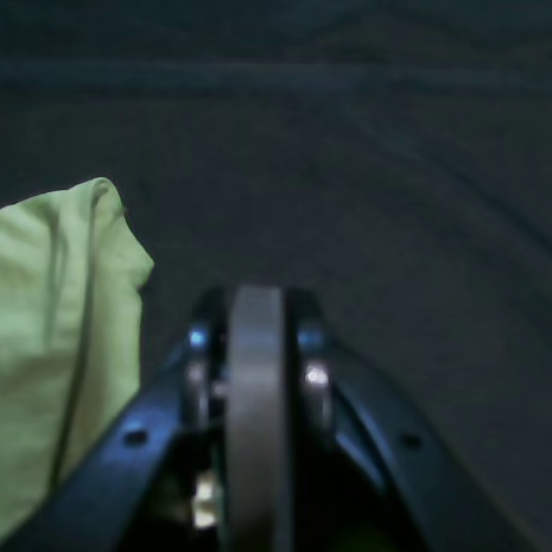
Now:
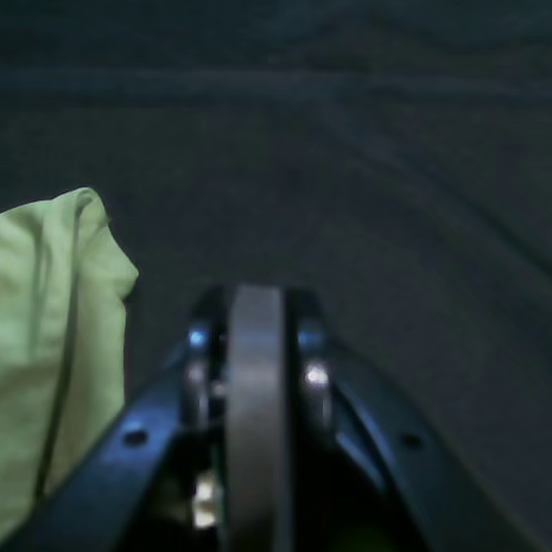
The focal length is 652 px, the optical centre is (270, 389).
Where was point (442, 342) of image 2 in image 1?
[459, 336]
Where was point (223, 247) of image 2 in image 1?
[239, 239]
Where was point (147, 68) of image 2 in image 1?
[163, 58]
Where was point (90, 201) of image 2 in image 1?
[106, 191]
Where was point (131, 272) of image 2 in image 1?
[146, 263]
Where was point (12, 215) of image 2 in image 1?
[28, 205]
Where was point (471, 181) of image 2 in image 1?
[489, 173]
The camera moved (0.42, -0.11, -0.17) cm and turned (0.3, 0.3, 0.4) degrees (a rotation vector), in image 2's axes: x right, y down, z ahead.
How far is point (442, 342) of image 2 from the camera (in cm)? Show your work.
In image 1: (459, 336)
Lens distortion: small
Corrected for the turn = (459, 336) rotated by (-0.3, -0.3, -0.4) degrees = (455, 338)
Shift in x = 455 − 442 = 13 px
Pixels from centre = 455 − 270 = 185 px
Depth = (focal length × move right − pixels from centre × move ahead) ÷ shift = (652 × 0.42 − 185 × (-0.17)) ÷ 13 = (273.84 − (-31.45)) ÷ 13 = 305.29 ÷ 13 = 23.5 cm
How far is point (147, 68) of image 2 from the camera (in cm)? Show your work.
In image 1: (163, 58)
Lens distortion: small
Corrected for the turn = (163, 58) rotated by (-0.3, -0.3, -0.4) degrees = (157, 63)
Shift in x = 157 − 147 = 10 px
Pixels from centre = 157 − 270 = -113 px
Depth = (focal length × move right − pixels from centre × move ahead) ÷ shift = (652 × 0.42 − (-113) × (-0.17)) ÷ 10 = (273.84 − 19.21) ÷ 10 = 254.63 ÷ 10 = 25.5 cm
